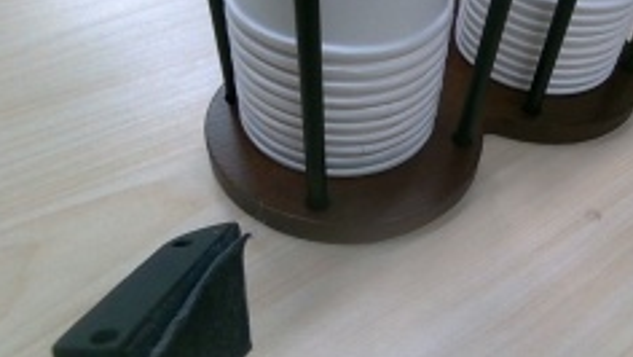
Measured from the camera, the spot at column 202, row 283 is 8.3 centimeters away.
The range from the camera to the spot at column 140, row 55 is 27.9 centimeters.
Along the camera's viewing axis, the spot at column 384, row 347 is 17.4 centimeters out.
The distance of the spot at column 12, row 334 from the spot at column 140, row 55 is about 14.0 centimeters.
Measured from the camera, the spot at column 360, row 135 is 19.4 centimeters away.
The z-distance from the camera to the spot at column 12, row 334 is 18.2 centimeters.
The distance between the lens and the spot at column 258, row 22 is 17.8 centimeters.
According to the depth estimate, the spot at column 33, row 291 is 19.2 centimeters from the camera.
